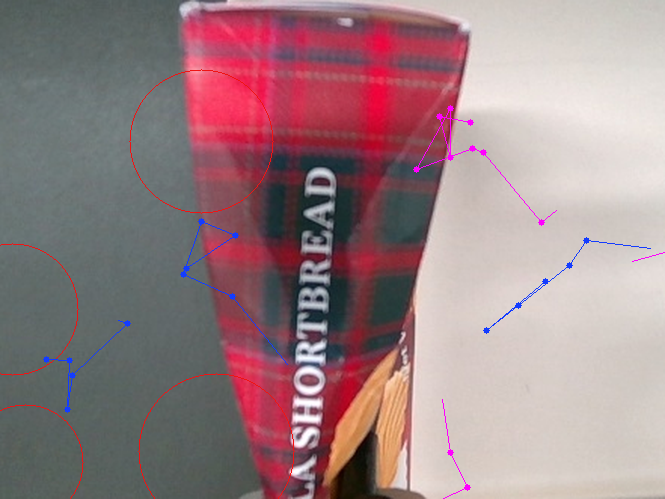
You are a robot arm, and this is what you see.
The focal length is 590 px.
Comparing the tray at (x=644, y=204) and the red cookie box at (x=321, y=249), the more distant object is the tray.
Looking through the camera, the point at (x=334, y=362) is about 0.093 m away.
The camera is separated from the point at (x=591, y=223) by 0.262 m.
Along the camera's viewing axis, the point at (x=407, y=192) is 0.090 m out.
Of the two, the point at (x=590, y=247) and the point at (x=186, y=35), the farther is the point at (x=590, y=247).
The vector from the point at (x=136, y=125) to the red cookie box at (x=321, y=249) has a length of 0.208 m.
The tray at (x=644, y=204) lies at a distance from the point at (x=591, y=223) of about 0.026 m.
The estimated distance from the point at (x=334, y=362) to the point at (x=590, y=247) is 0.209 m.
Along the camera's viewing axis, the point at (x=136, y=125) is 0.271 m out.
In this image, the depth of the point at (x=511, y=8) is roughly 0.251 m.
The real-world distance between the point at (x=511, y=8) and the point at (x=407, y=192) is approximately 0.198 m.
